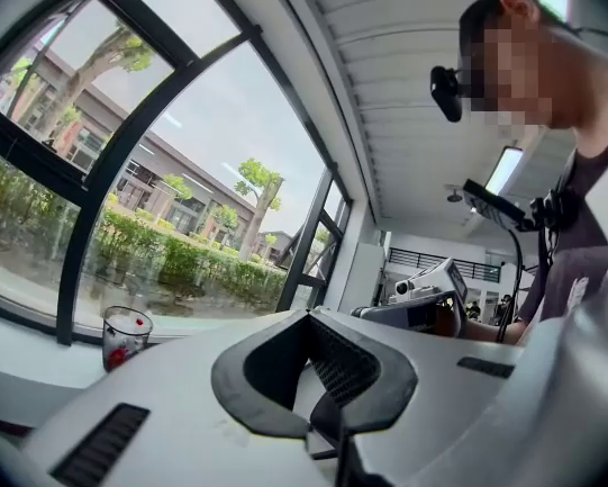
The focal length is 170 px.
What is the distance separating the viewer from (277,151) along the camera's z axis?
4.181 feet

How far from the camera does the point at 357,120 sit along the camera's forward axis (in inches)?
53.43

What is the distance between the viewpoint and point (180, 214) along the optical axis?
852mm

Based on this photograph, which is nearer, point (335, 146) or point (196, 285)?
point (196, 285)

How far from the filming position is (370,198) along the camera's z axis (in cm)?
257.3

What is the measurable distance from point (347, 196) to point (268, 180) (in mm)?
1571

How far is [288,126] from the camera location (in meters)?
1.277

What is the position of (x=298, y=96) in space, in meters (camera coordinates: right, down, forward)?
(-0.051, -1.262, 1.154)

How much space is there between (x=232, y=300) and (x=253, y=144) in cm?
119.7

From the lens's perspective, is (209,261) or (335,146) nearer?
(209,261)

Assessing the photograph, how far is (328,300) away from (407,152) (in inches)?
83.66

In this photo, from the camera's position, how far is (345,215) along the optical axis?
98.65 inches

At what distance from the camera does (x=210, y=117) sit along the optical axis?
2.589 feet

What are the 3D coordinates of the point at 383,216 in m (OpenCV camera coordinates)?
(1.659, -0.545, 3.296)

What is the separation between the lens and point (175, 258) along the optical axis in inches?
34.78

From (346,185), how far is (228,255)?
1826 millimetres

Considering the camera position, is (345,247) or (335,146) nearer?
(335,146)
